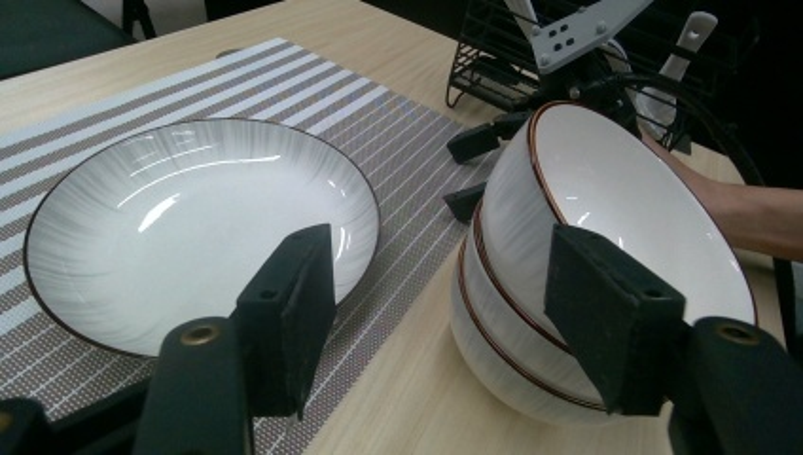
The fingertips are 12.8 centimetres off the table.
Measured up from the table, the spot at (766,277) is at 0.0 centimetres.
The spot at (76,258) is 1.6 centimetres above the table.
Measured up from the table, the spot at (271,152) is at 1.8 centimetres.
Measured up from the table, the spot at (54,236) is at 2.5 centimetres.
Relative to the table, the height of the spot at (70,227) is 2.1 centimetres.
